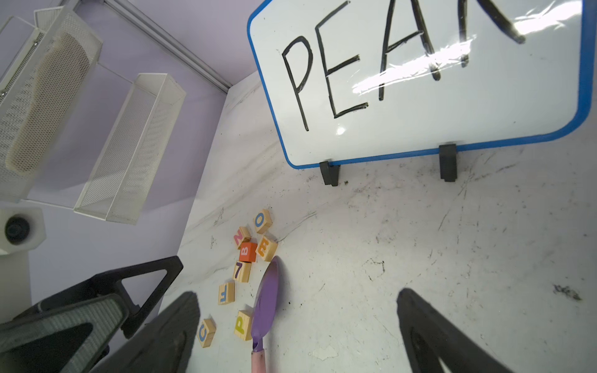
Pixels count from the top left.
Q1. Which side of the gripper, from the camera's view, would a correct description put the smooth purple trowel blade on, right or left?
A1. left

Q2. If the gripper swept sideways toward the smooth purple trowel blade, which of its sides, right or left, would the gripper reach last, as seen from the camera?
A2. left

